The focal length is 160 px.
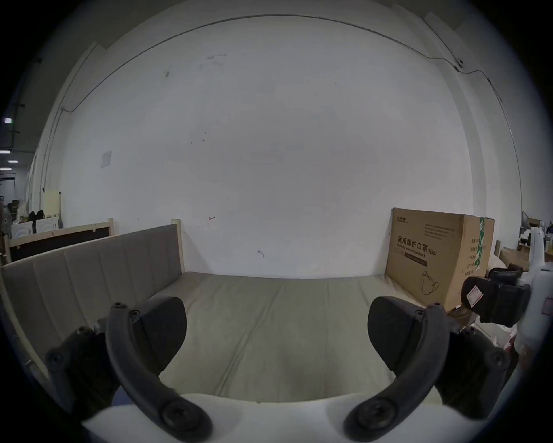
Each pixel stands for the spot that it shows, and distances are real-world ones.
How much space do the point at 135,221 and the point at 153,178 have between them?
39.7 cm

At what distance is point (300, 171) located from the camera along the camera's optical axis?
3.198 feet

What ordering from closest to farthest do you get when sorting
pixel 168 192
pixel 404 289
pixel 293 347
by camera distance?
pixel 293 347
pixel 404 289
pixel 168 192

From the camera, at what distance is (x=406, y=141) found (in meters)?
0.90

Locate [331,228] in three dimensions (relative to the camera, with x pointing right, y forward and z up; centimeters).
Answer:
(34.7, 101.0, -4.0)

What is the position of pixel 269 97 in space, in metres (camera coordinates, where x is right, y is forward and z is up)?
(-0.051, 0.916, 0.859)

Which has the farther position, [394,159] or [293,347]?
[394,159]

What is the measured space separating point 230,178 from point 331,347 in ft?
3.38

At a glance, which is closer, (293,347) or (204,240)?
(293,347)

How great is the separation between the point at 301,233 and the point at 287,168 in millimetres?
419

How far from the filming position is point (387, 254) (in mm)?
1018

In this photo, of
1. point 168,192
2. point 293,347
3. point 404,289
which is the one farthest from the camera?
point 168,192

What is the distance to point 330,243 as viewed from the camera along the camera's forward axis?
40.21 inches

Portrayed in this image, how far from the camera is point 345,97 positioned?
88.5 centimetres

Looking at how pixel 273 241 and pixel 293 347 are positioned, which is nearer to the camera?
pixel 293 347

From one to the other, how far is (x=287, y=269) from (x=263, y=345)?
60.6 cm

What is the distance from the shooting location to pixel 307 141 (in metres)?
0.95

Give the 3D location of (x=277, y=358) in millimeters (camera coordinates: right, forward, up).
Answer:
(3, 403, -434)

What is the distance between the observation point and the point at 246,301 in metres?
0.75

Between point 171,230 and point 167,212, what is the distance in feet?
0.61

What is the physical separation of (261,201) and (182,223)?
0.58 meters

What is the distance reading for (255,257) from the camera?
1.05 metres
